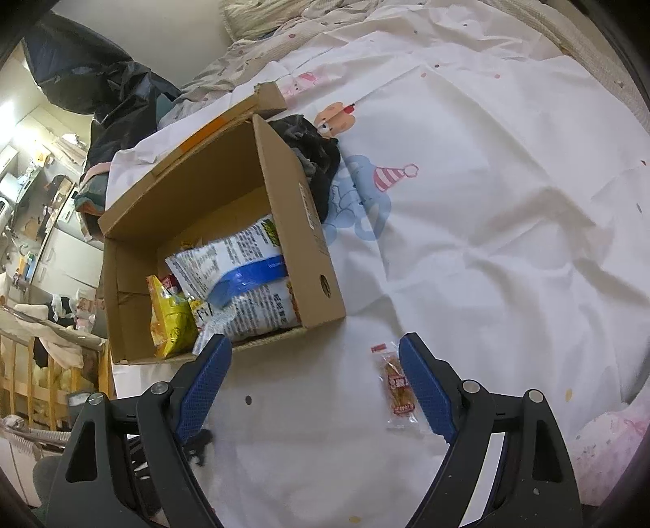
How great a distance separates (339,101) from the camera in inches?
13.70

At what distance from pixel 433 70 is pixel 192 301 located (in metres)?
0.43

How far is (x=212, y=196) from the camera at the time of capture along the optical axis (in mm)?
278

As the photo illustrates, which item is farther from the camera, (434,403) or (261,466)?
(261,466)

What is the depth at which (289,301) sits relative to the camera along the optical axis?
0.17 metres

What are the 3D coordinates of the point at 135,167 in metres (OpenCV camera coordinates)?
(-0.502, -0.286, 0.523)

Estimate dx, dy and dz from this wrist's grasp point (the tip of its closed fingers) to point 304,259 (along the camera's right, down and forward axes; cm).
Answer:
(-0.8, -4.4, 4.5)

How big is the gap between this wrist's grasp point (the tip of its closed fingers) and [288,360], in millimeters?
114

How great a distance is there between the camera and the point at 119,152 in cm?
48.9

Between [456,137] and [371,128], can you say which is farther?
[371,128]

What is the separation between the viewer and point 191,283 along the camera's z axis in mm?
179

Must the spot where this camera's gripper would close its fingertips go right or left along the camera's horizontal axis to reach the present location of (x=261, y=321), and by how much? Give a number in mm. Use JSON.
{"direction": "left", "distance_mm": 39}

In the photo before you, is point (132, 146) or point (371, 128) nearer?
point (371, 128)

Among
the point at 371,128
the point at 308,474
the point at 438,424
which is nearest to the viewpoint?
the point at 438,424

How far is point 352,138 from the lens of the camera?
0.985 ft

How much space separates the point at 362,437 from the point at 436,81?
0.42m

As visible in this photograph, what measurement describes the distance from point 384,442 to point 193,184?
312 mm

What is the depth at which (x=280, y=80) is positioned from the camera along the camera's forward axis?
1.653 feet

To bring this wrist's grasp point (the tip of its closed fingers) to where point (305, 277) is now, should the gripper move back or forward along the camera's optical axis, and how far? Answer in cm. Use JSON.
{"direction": "forward", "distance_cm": 3.5}

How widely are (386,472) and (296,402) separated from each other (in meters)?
0.10

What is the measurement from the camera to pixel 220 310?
0.17 metres

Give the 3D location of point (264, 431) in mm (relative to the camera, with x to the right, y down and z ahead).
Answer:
(-50, 160, 207)

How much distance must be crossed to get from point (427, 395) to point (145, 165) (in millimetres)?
769

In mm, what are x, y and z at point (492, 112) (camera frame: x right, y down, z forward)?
(189, -169, 176)

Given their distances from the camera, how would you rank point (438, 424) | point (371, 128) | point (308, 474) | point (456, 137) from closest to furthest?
point (438, 424)
point (308, 474)
point (456, 137)
point (371, 128)

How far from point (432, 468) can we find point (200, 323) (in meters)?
0.24

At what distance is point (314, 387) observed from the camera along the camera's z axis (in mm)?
206
